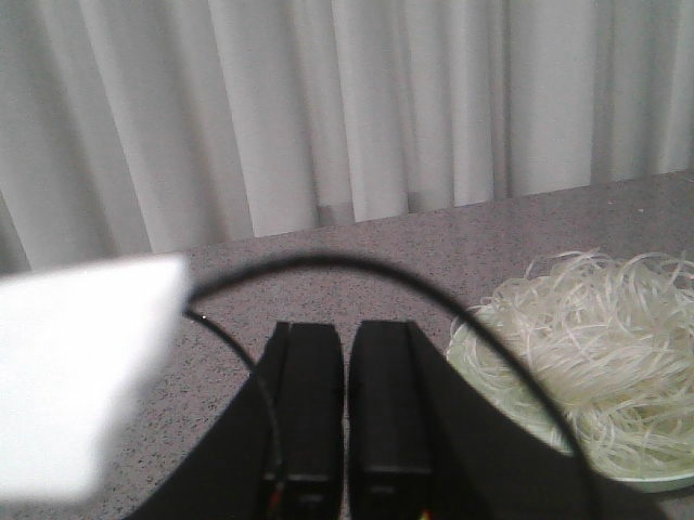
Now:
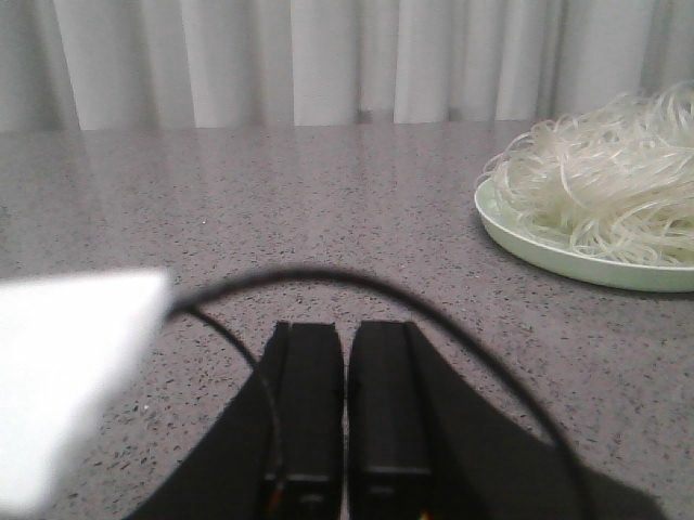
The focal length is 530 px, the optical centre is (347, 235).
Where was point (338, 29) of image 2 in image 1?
[286, 140]
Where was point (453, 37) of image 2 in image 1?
[403, 131]
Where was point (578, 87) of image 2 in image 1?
[532, 162]
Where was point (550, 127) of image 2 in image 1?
[511, 299]
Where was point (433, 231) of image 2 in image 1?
hidden
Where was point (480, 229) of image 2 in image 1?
hidden
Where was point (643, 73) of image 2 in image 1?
[594, 143]
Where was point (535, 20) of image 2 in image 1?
[480, 108]
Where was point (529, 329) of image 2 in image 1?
out of view
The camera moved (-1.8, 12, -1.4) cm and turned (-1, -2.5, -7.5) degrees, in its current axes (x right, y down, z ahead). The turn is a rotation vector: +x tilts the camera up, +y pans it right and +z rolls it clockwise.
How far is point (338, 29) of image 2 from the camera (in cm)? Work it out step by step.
Same point in image 1: (286, 140)
Lens distortion: small
Corrected for the turn = (286, 140) rotated by (1, 2.5, 7.5) degrees = (323, 125)
Shift in y = 125 - 29 = 96 px
Pixels from centre = 125 - 235 = -110 px
Depth = (focal length · move down - pixels from centre · move ahead) / shift = (530 · 12 - (-110) · (-1.4)) / 96 = (6360 - 154) / 96 = 6206 / 96 = 64.6 cm
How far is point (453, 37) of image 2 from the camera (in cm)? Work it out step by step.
Same point in image 1: (403, 131)
Lens distortion: small
Corrected for the turn = (403, 131) rotated by (1, 2.5, 7.5) degrees = (441, 131)
Shift in y = 131 - 37 = 94 px
Pixels from centre = 131 - 235 = -104 px
Depth = (focal length · move down - pixels from centre · move ahead) / shift = (530 · 12 - (-104) · (-1.4)) / 94 = (6360 - 145.6) / 94 = 6214.4 / 94 = 66.1 cm
